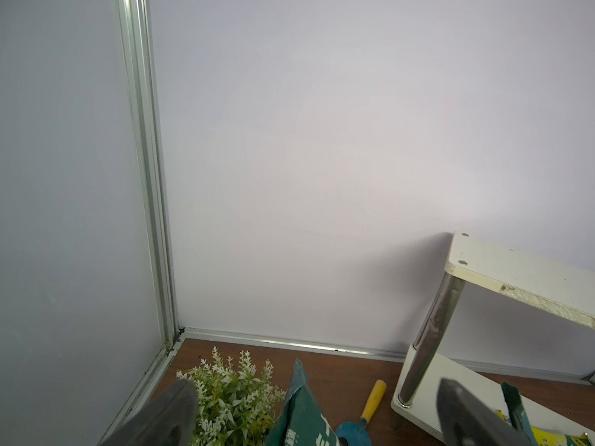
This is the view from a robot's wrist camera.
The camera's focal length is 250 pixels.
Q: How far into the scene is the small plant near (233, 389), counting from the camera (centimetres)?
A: 30.9 cm
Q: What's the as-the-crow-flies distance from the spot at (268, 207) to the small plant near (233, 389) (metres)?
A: 0.304 m
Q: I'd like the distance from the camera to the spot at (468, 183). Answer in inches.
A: 18.2 in
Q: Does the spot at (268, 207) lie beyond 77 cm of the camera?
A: no
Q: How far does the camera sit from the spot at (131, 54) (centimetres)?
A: 41.5 cm
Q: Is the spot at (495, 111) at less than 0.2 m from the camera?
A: no
